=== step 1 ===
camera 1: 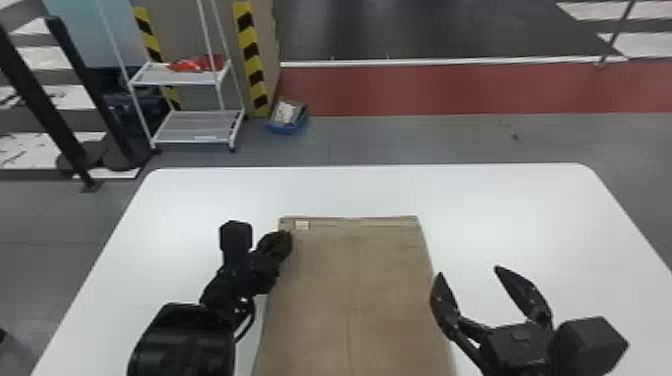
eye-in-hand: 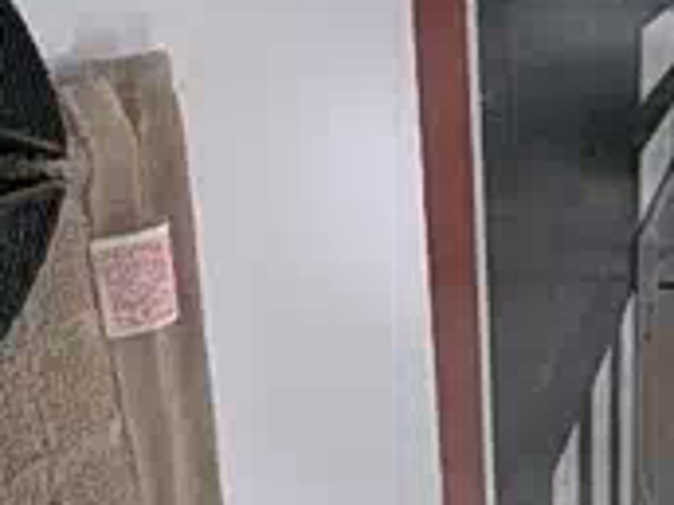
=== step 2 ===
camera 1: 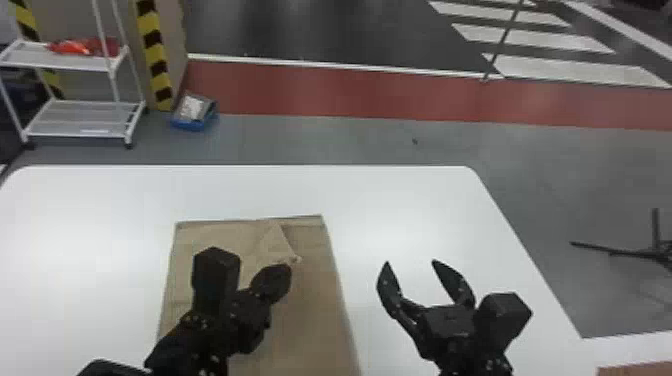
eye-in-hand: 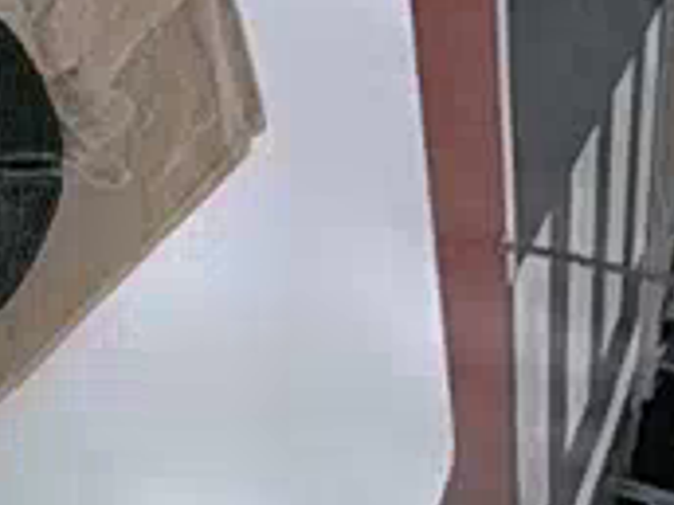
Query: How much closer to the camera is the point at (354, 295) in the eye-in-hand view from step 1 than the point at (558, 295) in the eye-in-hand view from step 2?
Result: 173.9 inches
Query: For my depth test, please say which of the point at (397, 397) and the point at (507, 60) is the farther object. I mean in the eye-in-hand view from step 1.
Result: the point at (507, 60)
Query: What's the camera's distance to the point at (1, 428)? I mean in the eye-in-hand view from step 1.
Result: 8.1 inches
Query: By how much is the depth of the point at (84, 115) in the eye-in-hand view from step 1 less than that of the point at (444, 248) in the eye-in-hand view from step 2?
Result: 118.9 inches
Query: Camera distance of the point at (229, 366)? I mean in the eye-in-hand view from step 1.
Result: 11.9 inches
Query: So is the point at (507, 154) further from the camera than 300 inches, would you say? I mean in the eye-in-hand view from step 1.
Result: no
